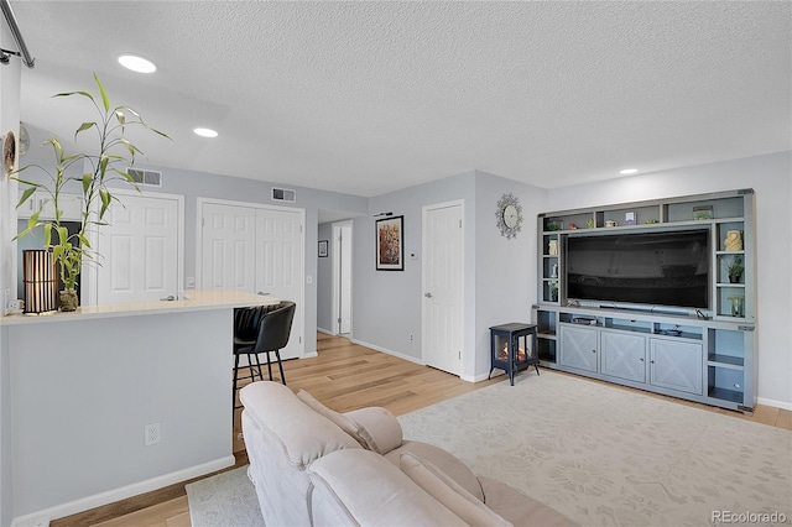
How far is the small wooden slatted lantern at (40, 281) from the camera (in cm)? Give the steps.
Opposite edges: (40, 249), (40, 313)
Real size ≈ 31.2 cm
Size in pixels = 313 - 249 = 64 px
Focal length ≈ 370 px
Distance from the camera = focal length × real size / size in pixels = 370 × 31.2 / 64 = 180.4 cm
